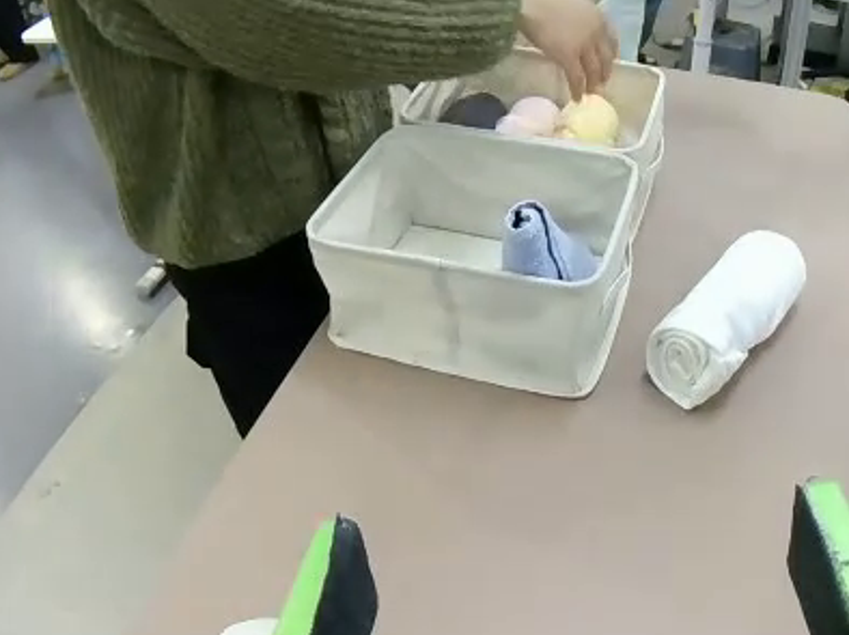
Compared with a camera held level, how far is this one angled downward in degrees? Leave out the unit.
43

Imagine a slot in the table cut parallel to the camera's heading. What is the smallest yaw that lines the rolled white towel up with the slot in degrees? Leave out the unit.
52

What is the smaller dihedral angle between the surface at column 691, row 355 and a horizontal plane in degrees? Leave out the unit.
90

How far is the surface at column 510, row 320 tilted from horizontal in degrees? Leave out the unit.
89

